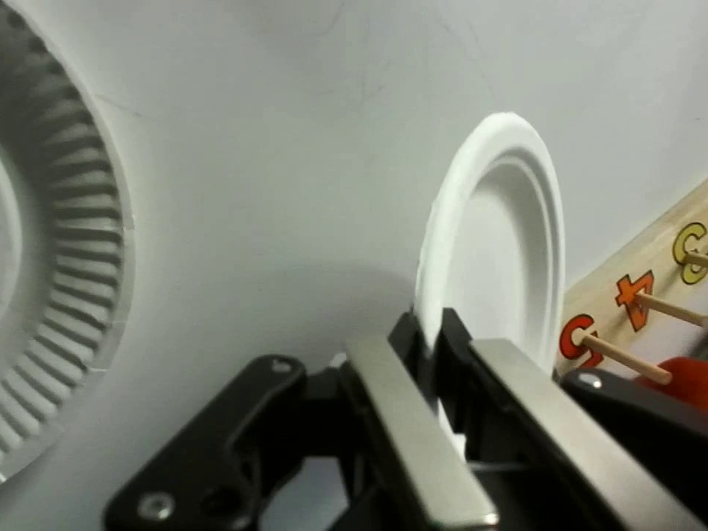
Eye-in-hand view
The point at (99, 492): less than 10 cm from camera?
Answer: No
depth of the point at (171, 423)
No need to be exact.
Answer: 25 cm
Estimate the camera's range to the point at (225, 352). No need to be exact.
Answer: 26 cm
